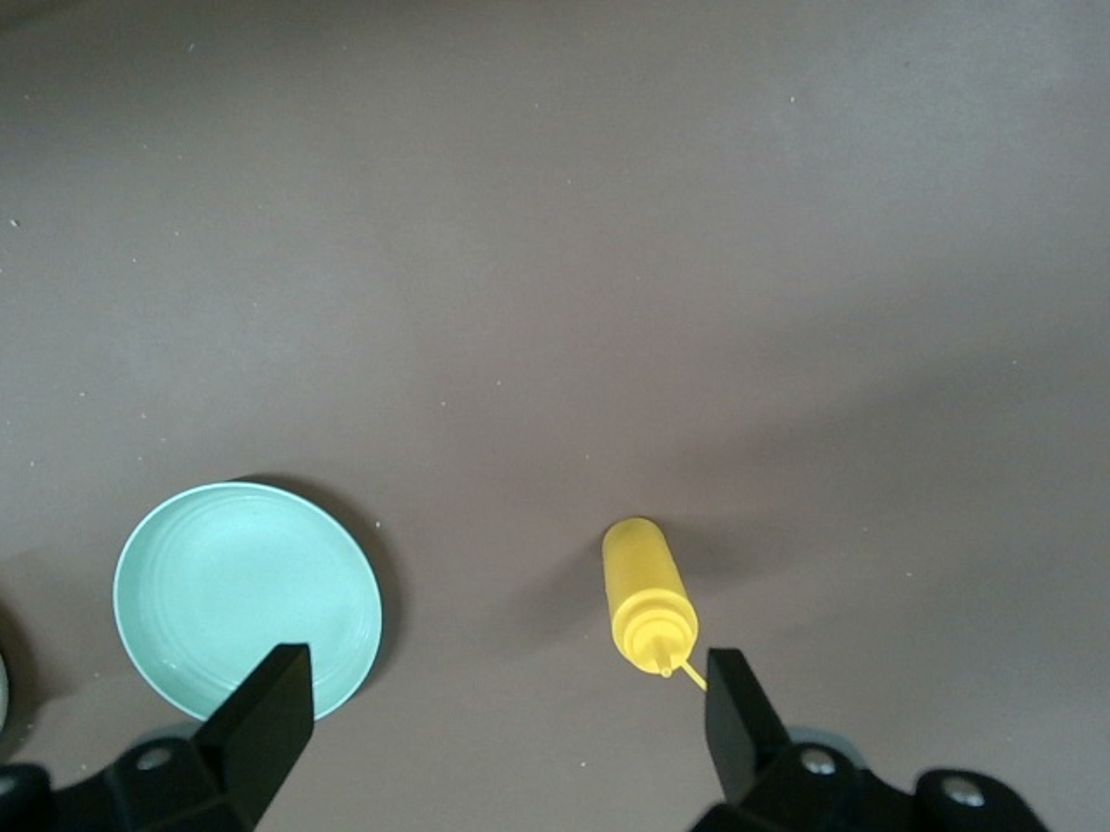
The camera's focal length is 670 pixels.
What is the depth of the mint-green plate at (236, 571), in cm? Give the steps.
Actual size ≈ 19.7 cm
Edge pixels: (113, 600), (378, 600)
Size in the image = 378 − 113 = 265 px
Distance = focal length × actual size ÷ size in the image = 670 × 19.7 ÷ 265 = 49.8 cm
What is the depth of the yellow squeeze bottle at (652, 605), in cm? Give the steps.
Actual size ≈ 4.3 cm
Edge pixels: (611, 612), (688, 600)
Size in the image = √((688 − 611)² + (612 − 600)²) = 78 px
Distance = focal length × actual size ÷ size in the image = 670 × 4.3 ÷ 78 = 36.9 cm
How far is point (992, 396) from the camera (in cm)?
47.9
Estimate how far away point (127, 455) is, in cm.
50.0
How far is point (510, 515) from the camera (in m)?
0.503
